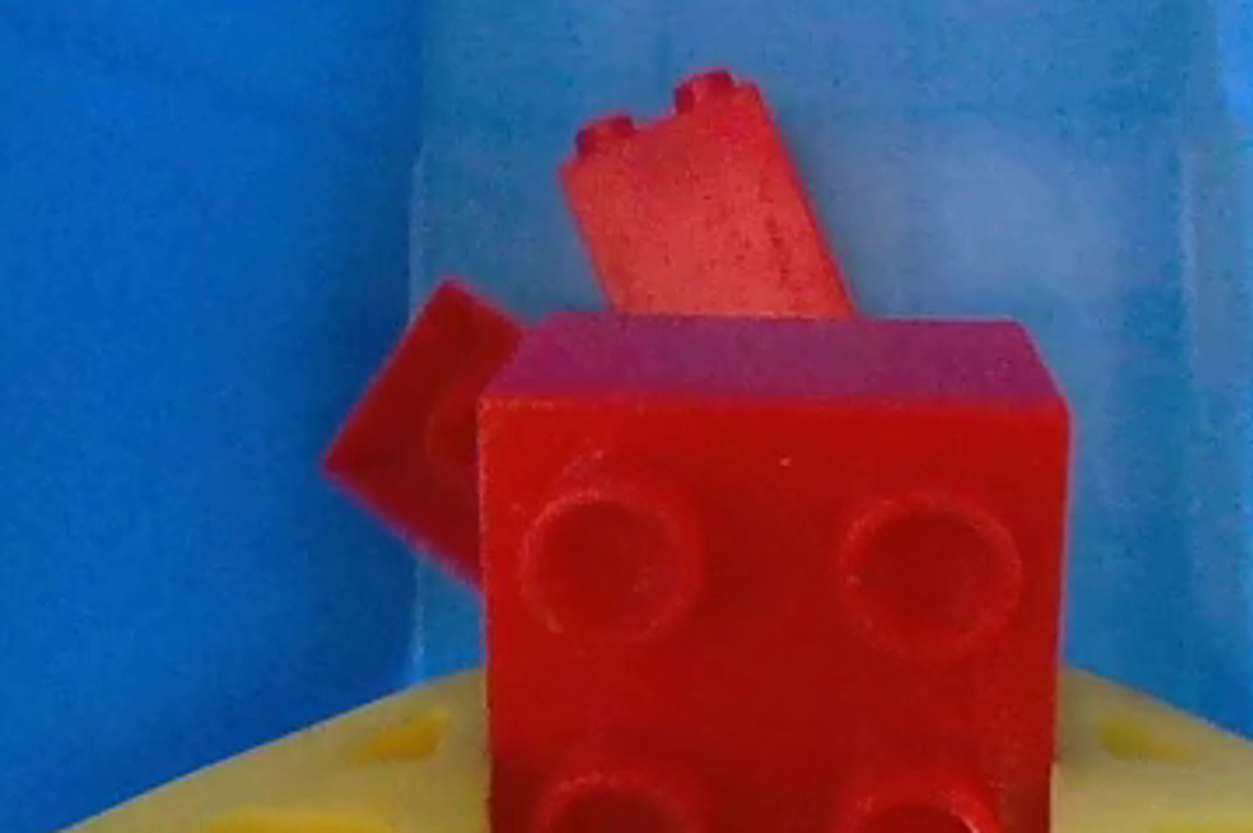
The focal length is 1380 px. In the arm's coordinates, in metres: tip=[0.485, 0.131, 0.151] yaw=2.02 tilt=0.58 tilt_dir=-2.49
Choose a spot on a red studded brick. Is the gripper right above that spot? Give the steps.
Red studded brick: pixel (778, 610)
Going straight down, the gripper lands at: (772, 747)
Offset right in the picture ≈ 0.003 m
Offset up in the picture ≈ 0.013 m
Picture right, in the arm's axes = (cos(yaw), sin(yaw)) = (cos(2.02), sin(2.02)) = (-0.434, 0.901)
Picture up, in the arm's axes = (-sin(yaw), cos(yaw)) = (-0.901, -0.434)
Move = offset right × picture right + offset up × picture up = 0.003 × (-0.434, 0.901) + 0.013 × (-0.901, -0.434) = (-0.013, -0.003) m
Goal = tip + move = (0.485, 0.131) + (-0.013, -0.003) = (0.472, 0.128) m
Distance to move = √((-0.013)² + (-0.003)²) = 0.013 m
Lined up (within 0.02 m)? 0.013 < 0.02, so yes
